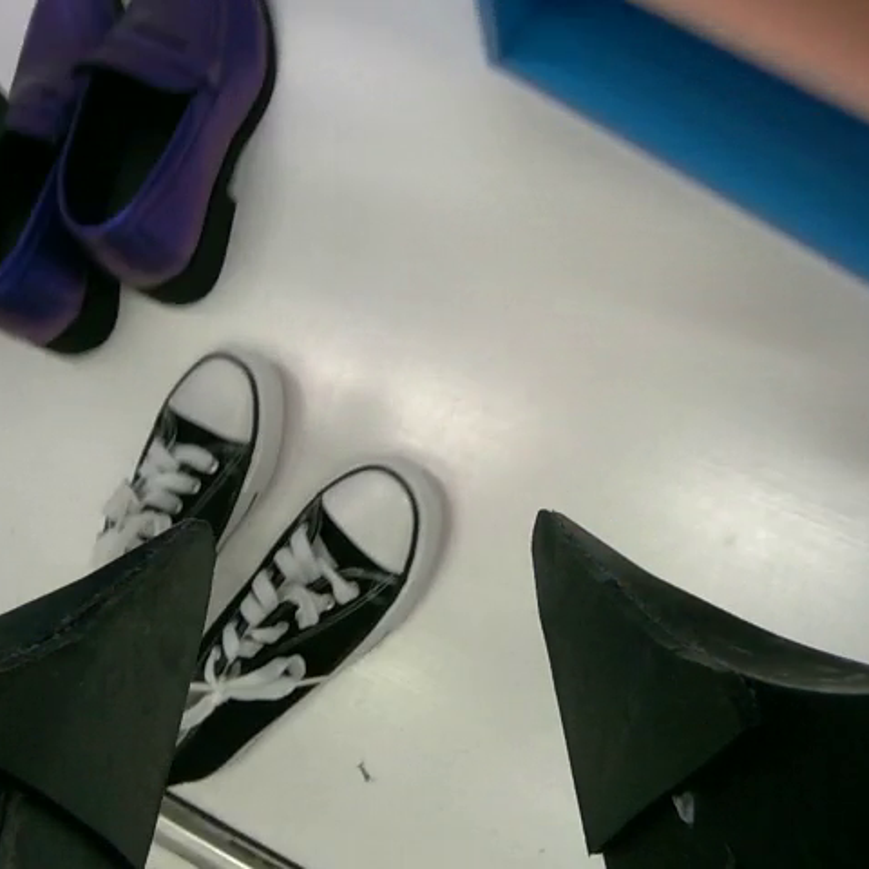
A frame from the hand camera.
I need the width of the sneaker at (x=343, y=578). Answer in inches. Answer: roughly 3.0 inches
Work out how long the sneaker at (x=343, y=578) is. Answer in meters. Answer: roughly 0.248 meters
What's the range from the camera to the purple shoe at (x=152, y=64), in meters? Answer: roughly 0.445 meters
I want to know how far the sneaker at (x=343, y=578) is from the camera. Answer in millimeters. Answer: roughly 417 millimeters
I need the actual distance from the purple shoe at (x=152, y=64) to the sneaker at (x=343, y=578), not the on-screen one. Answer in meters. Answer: roughly 0.340 meters
